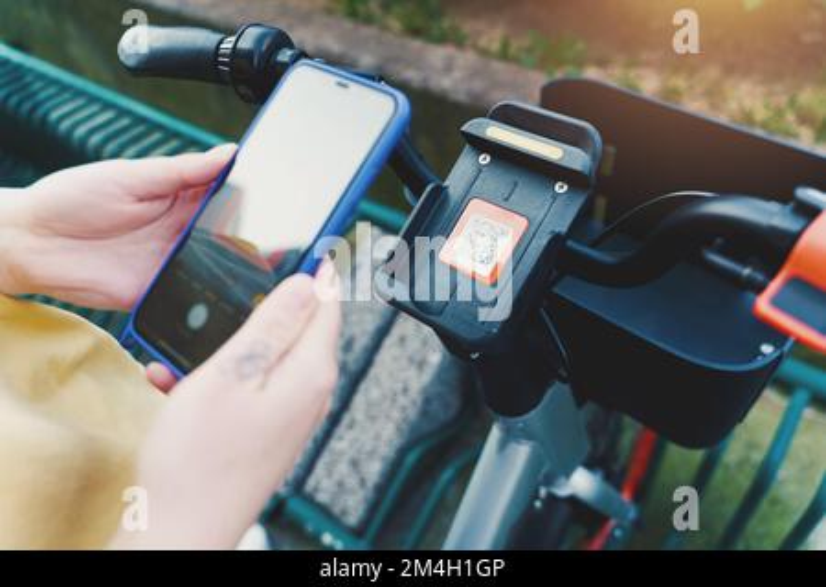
Q1. If I'm looking through this camera, how far away is the blue phone case at (x=334, y=215)? Give it in millimeters. Reply in plain English.
A1. Somewhere near 461 millimetres.

Q2. nearer the camera? pixel (x=700, y=428) or pixel (x=180, y=444)
Reply in plain English.
A2. Pixel (x=180, y=444).

Q3. I'm trying to figure out how much farther back the smartphone at (x=270, y=208) is than pixel (x=481, y=329). Any idea? Give it in millimeters. Reply in plain English.
A3. About 72 millimetres.

Q4. what depth is pixel (x=239, y=292) at
Give it in millimeters. Reply in plain English.
A4. Depth: 488 millimetres.

Q5. What distance is there between the blue phone case at (x=334, y=215) and pixel (x=700, y=428)? Give it in millimeters. Reply in plain English.
A5. Approximately 178 millimetres.

